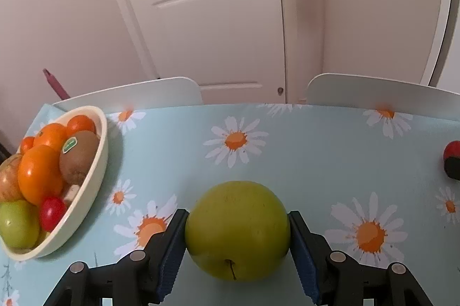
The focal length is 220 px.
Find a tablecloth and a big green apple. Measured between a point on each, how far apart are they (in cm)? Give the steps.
Tablecloth: at (311, 162), depth ≈ 16.0 cm
Big green apple: at (237, 229), depth ≈ 8.6 cm
Gap in the image plane ≈ 6.2 cm
Depth gap = 16.0 - 8.6 = 7.4 cm
Distance = √(gap in the image plane² + depth gap²) = √(6.2² + 7.4²) = 9.7 cm
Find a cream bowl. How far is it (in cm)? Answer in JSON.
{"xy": [94, 169], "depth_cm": 14.6}
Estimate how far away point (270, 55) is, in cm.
100.6
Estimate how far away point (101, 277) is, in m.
0.06
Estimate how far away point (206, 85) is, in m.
1.23
